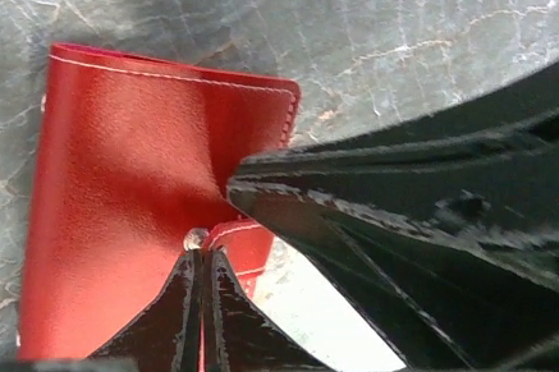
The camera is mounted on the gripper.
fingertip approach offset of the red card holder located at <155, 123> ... 0.030 meters
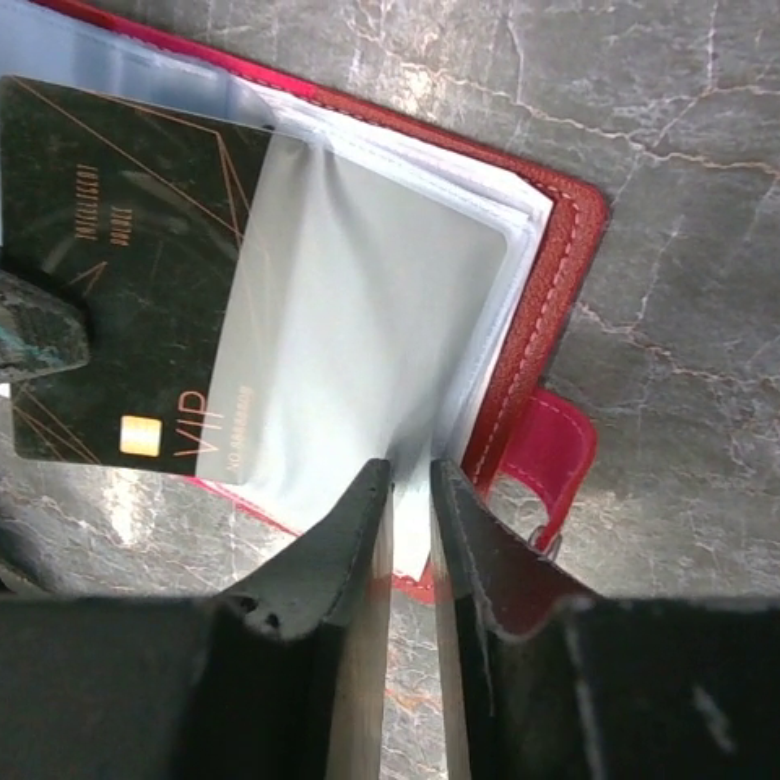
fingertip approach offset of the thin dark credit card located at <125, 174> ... 0.033 meters
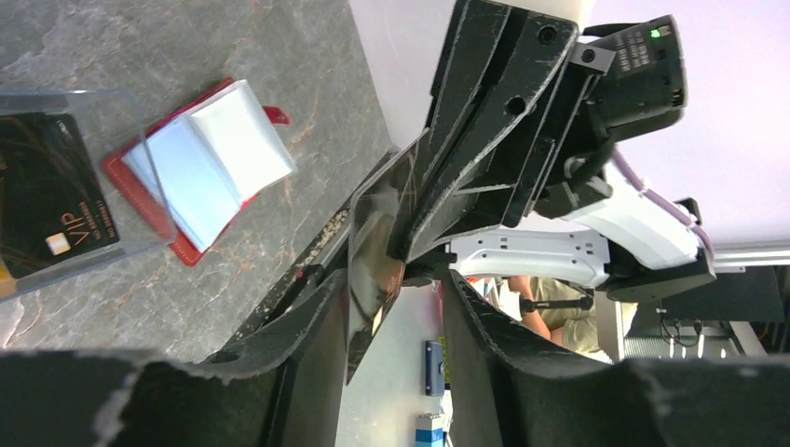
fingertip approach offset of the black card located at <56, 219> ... 0.075 meters
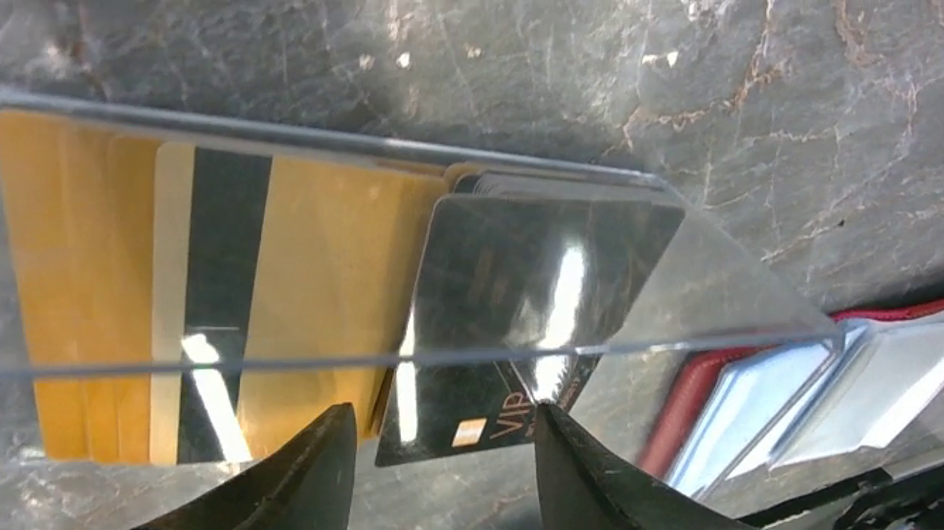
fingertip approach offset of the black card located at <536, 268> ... 0.028 meters
